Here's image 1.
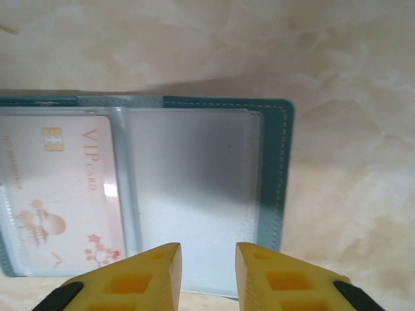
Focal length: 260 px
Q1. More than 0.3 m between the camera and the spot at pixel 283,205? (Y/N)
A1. N

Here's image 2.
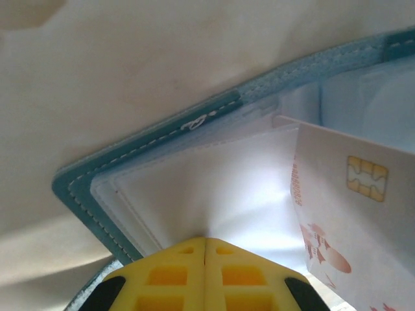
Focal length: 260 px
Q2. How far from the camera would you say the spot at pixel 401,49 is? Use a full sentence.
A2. The spot at pixel 401,49 lies at roughly 0.081 m from the camera.

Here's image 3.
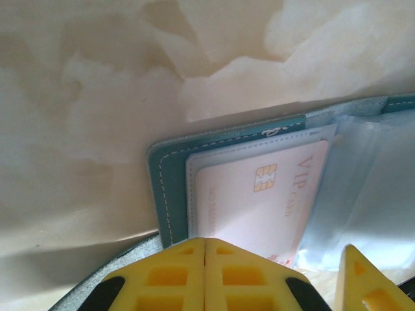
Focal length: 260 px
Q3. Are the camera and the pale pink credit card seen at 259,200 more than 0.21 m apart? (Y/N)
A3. N

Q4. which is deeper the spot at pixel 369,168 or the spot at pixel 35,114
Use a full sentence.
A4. Between the spot at pixel 369,168 and the spot at pixel 35,114, the one lying at greater depth is the spot at pixel 369,168.

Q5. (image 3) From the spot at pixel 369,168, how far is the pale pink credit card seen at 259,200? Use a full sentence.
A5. The Euclidean distance from the spot at pixel 369,168 to the pale pink credit card seen at 259,200 measures 0.047 m.

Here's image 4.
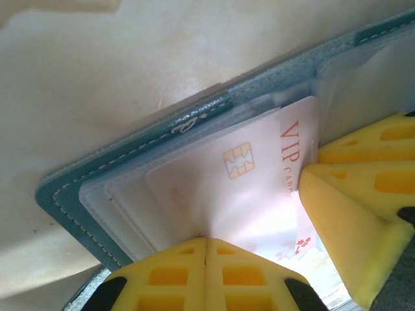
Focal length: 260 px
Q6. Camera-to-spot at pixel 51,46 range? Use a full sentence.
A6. The camera sees the spot at pixel 51,46 at a depth of 0.051 m.

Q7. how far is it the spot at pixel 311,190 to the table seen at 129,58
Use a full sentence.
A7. The vector from the spot at pixel 311,190 to the table seen at 129,58 has a length of 0.068 m.

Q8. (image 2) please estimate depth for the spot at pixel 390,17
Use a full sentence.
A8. The distance from the camera to the spot at pixel 390,17 is 0.076 m.

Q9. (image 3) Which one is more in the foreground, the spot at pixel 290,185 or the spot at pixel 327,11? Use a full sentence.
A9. The spot at pixel 290,185 and the spot at pixel 327,11 differ in depth, and the closer of them is the spot at pixel 327,11.

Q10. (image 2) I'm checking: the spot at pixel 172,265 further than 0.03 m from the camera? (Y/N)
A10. Y

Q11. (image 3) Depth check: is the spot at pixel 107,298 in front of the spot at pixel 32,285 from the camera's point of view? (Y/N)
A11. Y

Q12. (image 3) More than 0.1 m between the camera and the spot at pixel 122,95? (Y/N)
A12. N

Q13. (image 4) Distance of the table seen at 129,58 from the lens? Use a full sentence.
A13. The table seen at 129,58 lies at roughly 0.058 m from the camera.

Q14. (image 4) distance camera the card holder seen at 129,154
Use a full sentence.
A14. The estimated depth of the card holder seen at 129,154 from the camera is 0.069 m.

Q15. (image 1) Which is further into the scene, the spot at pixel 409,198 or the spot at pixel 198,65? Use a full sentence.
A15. Of the spot at pixel 409,198 and the spot at pixel 198,65, the one with the larger depth is the spot at pixel 409,198.

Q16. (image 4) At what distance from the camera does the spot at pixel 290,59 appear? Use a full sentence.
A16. The range from the camera to the spot at pixel 290,59 is 0.074 m.

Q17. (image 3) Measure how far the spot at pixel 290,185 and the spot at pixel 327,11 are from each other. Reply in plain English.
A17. Straight-line distance, the spot at pixel 290,185 to the spot at pixel 327,11: 0.062 m.

